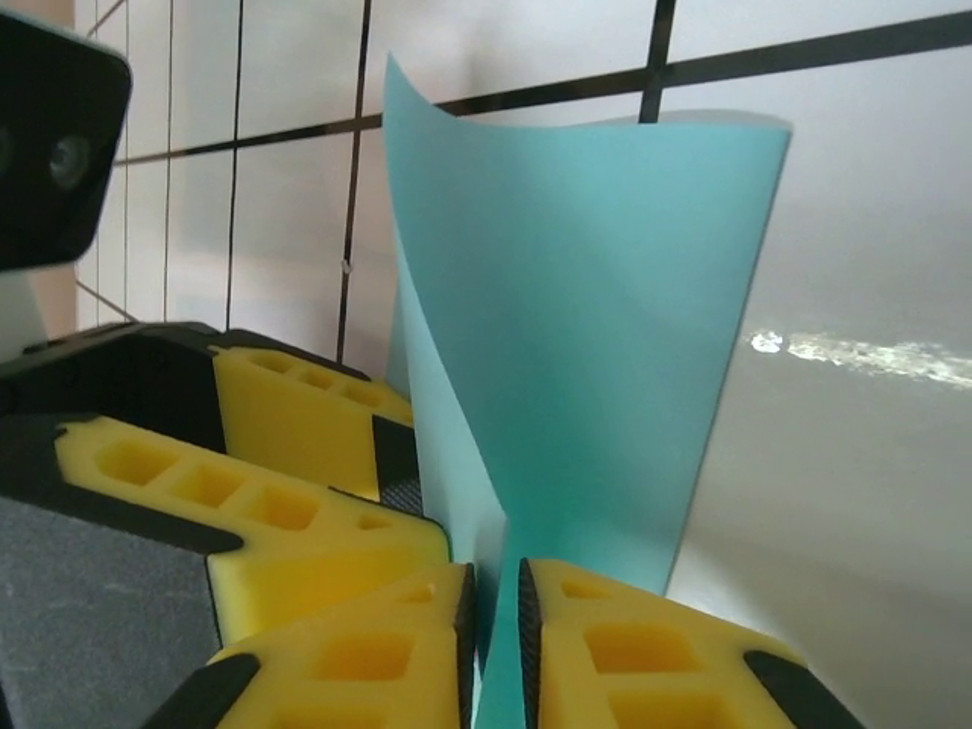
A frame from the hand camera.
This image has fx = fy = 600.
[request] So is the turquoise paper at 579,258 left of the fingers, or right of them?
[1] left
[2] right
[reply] [2] right
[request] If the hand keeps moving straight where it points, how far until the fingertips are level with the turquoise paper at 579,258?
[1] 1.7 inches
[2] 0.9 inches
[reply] [1] 1.7 inches
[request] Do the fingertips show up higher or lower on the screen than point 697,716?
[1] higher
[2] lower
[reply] [1] higher
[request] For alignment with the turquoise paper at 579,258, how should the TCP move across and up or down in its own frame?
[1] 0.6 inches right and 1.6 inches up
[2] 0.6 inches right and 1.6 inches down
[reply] [1] 0.6 inches right and 1.6 inches up
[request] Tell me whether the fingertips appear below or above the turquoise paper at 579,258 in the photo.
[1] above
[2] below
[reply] [2] below
